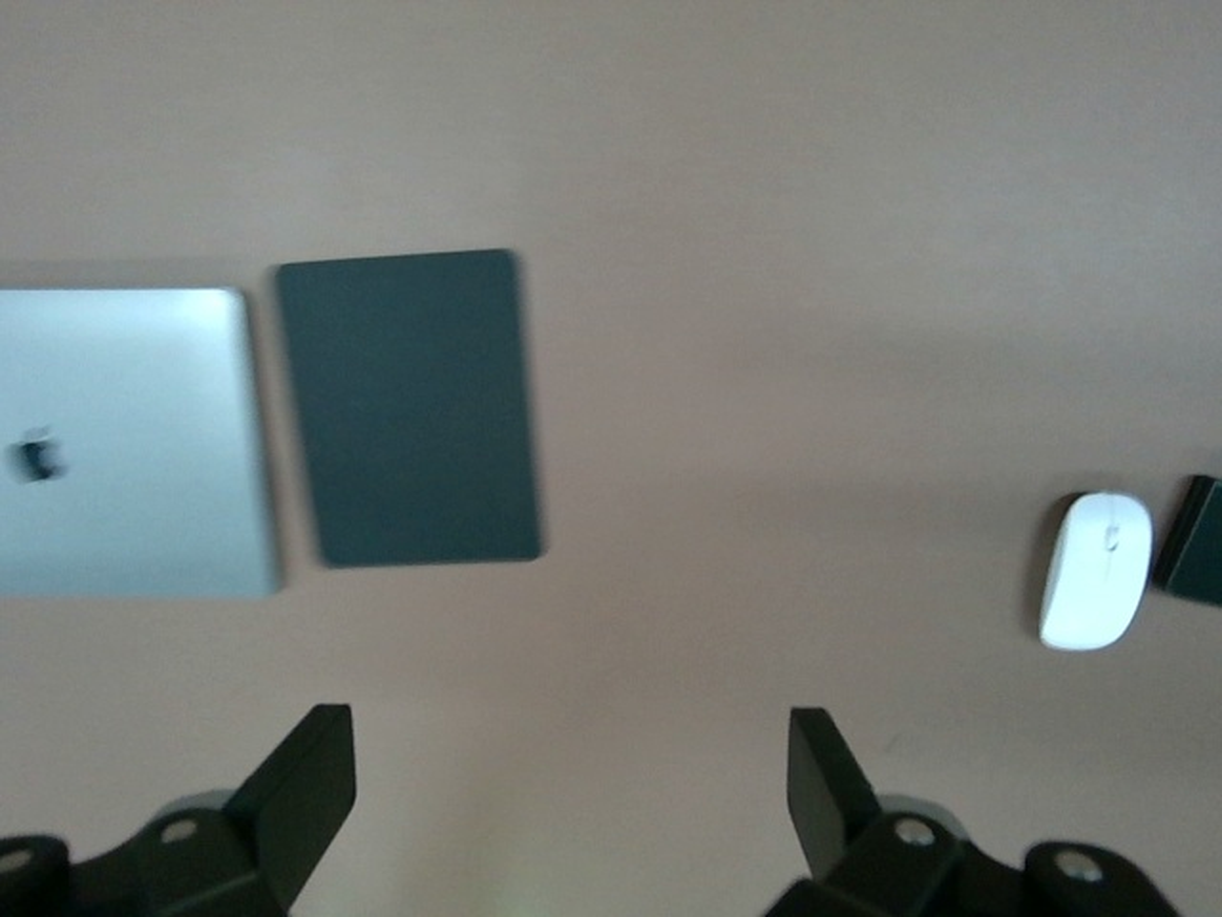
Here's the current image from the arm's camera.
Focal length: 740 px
Suppose I mirror this picture across its vertical axis. Would the silver laptop then appear on the right or left?
=> Right
Taking x as the pixel column, increasing rightward, which object would argmin over x return: the mouse or the silver laptop?
=> The silver laptop
